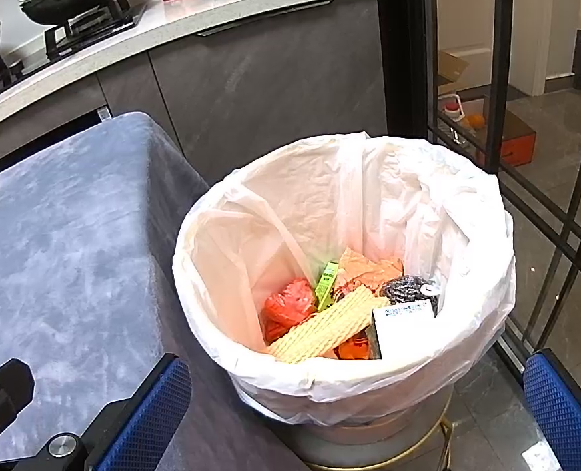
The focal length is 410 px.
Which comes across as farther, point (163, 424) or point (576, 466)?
point (163, 424)

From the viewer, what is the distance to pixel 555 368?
82 mm

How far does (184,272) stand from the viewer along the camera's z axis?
299 mm

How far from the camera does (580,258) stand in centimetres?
54.5

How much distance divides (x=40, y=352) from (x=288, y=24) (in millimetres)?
769

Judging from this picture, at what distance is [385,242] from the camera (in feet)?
1.45

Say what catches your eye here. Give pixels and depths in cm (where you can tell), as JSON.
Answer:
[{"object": "white label", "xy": [406, 328], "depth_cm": 28.7}, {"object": "trash", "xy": [343, 308], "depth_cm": 40.0}, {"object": "red crumpled wrapper", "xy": [289, 302], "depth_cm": 44.6}, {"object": "bin", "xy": [249, 368], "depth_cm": 24.1}, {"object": "small green packet", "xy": [327, 278], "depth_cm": 47.7}, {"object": "grey steel scourer", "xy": [403, 292]}]

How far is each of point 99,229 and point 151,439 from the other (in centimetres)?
32.4

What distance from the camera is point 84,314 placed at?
11.59 inches

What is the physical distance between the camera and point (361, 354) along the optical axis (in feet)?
1.22

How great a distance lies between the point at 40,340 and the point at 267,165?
0.26 m

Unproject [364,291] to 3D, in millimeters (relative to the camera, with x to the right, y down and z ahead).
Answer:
(74, 57, 413)

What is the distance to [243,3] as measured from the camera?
736 millimetres

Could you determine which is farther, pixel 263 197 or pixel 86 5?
pixel 86 5

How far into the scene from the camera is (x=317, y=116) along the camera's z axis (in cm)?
96.3

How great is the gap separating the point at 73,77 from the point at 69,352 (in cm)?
67.1

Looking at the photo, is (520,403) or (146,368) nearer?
(146,368)

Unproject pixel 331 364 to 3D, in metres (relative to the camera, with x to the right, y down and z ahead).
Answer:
(0.023, 0.076, 0.237)
